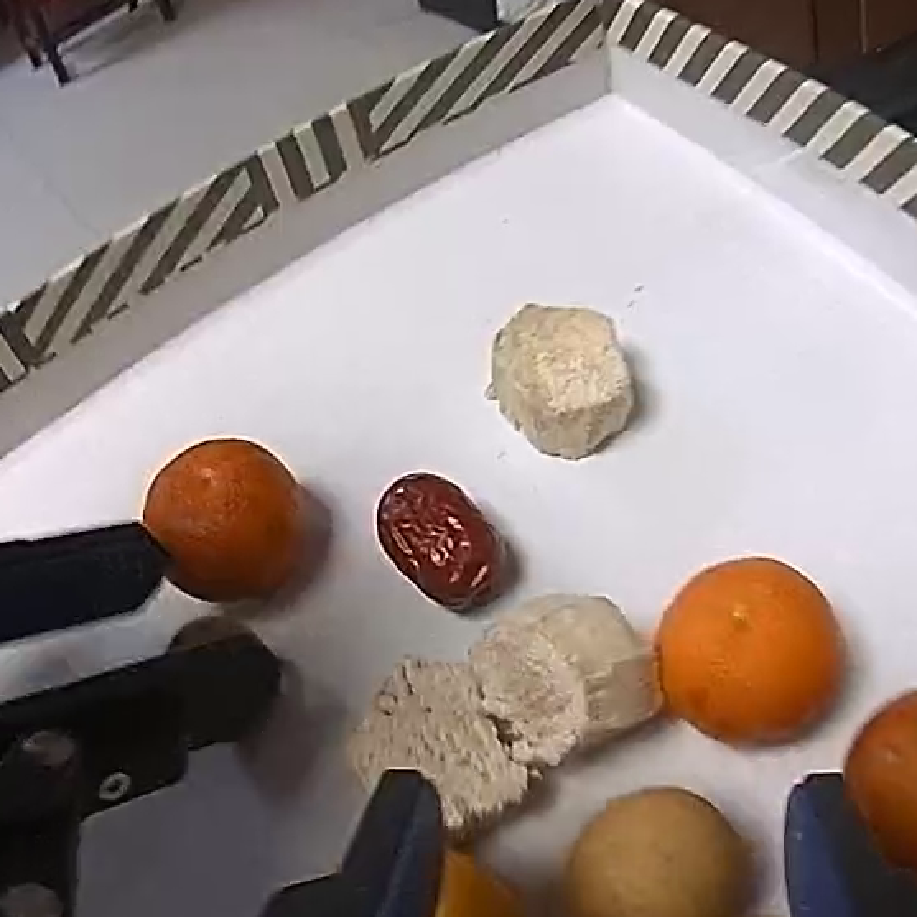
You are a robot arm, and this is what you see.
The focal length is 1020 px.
What 3D move in camera directions (left/right, up/down, forward/back) takes the pale round fruit at pixel (657, 871) to the position of the red date at pixel (437, 537)? [centimetres] -> left by 3.8, up by 4.8, forward by 4.3
In the wrist camera image, which vertical direction is the pale round fruit at pixel (657, 871) from the brown round fruit at pixel (228, 507)? Reply with down or up. -> down
one word, left or right: which side of the brown round fruit at pixel (228, 507) is the red date on in the picture? -> right
Would the red date be narrow enough for fingers opened to 4 cm? -> Yes.
